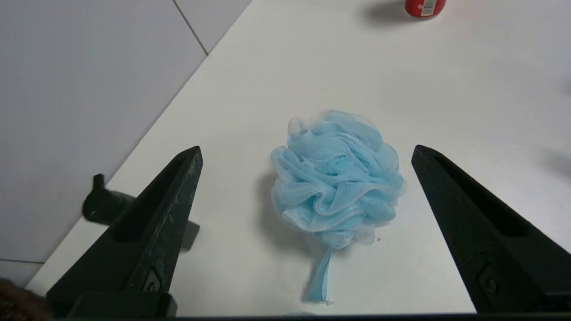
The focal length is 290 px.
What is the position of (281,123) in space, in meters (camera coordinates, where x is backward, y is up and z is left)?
(-0.423, 0.051, 0.002)

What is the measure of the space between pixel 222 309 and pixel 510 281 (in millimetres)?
323

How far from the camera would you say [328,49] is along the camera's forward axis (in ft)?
1.525

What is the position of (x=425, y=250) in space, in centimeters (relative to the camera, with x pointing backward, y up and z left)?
(-32.2, -10.4, -16.1)

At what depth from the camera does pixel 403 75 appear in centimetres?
41.5

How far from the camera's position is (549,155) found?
1.111 feet

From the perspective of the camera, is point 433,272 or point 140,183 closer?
point 433,272

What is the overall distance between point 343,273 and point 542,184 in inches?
9.90

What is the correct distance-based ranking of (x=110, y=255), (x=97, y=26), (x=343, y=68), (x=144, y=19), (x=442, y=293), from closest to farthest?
(x=110, y=255) → (x=442, y=293) → (x=97, y=26) → (x=144, y=19) → (x=343, y=68)

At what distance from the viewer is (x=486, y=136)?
359mm

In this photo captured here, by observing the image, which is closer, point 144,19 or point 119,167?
point 144,19

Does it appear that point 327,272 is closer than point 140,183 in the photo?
Yes

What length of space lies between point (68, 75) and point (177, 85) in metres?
0.164

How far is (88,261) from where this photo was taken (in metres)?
0.067

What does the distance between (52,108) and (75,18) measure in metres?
0.108

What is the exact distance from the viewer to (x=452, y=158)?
35.4 cm

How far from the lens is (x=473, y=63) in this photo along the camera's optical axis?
402mm

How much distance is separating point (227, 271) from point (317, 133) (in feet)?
0.653

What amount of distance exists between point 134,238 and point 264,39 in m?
0.488

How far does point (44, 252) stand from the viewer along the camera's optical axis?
40.5 cm

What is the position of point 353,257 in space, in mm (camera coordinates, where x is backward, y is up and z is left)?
(-331, -114, -82)

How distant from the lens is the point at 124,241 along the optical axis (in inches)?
2.96

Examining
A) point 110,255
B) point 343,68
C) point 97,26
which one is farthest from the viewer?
point 343,68
